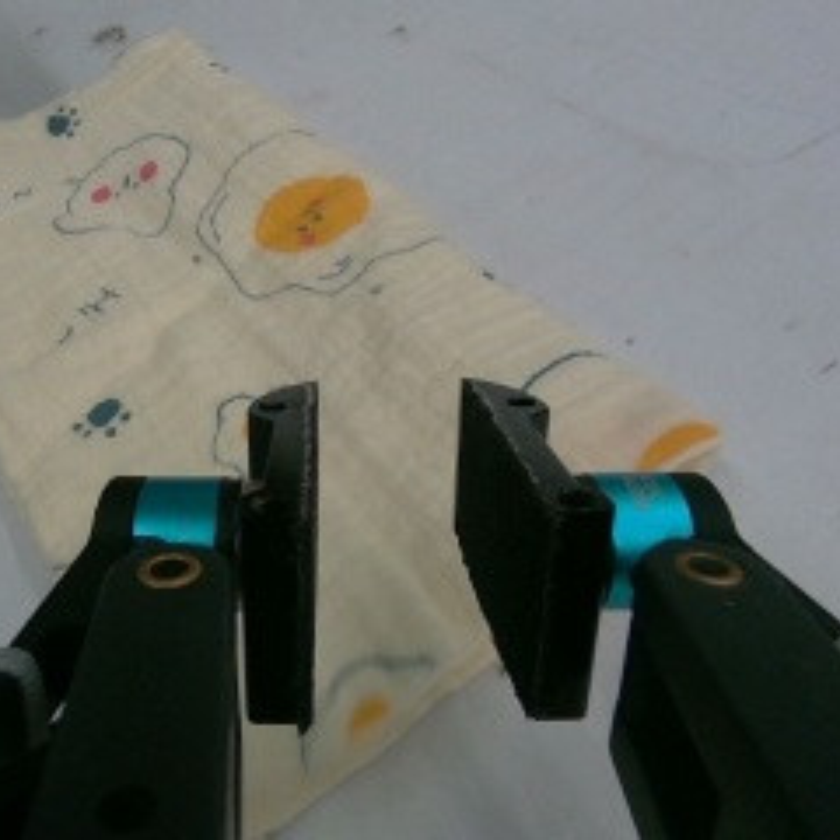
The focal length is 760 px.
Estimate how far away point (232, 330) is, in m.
0.231
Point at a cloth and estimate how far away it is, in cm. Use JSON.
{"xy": [173, 260], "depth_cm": 25.9}
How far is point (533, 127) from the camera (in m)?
0.258
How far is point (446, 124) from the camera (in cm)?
27.1
